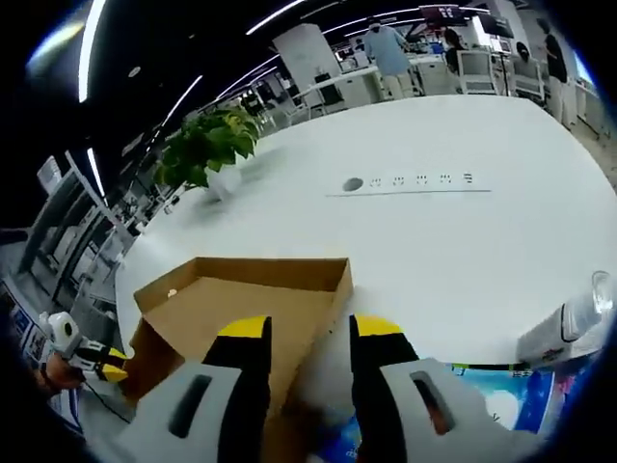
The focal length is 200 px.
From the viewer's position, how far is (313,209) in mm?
368

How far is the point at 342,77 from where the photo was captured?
2392 mm

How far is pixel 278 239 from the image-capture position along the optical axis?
35.3 centimetres

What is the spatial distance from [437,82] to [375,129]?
235.0cm

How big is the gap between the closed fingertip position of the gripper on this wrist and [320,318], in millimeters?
74

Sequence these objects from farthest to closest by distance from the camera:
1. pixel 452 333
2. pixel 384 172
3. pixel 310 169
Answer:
pixel 310 169, pixel 384 172, pixel 452 333

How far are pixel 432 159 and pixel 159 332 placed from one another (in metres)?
0.518

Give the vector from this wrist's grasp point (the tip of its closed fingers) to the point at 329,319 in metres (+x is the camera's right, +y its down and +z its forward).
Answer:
(0.006, 0.025, 0.037)

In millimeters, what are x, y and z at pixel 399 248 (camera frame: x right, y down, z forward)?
(111, 25, 234)

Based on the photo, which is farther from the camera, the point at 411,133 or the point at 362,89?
the point at 362,89

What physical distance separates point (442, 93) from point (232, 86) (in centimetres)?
528.6

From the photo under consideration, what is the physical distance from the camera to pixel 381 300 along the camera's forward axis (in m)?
0.201

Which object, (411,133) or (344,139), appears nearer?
(411,133)

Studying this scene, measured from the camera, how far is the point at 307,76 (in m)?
4.209

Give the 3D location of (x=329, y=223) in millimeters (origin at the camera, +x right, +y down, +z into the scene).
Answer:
(31, -8, 324)

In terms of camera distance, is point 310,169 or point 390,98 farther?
point 390,98

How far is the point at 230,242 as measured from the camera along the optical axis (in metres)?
0.420

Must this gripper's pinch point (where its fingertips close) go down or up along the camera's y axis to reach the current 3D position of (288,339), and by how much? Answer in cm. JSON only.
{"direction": "down", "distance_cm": 5.1}

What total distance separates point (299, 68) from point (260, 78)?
1.209 meters

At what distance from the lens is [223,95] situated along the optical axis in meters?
4.526

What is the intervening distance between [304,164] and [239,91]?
19.219 ft

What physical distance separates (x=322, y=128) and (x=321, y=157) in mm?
264

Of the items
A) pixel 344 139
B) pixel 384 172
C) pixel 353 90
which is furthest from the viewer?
pixel 353 90

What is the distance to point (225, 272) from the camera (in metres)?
0.303

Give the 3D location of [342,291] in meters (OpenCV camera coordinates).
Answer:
(0.033, 0.063, 0.192)

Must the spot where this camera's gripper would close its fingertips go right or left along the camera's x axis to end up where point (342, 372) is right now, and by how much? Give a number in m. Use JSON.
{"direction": "right", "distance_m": 0.021}

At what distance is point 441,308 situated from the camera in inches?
6.36
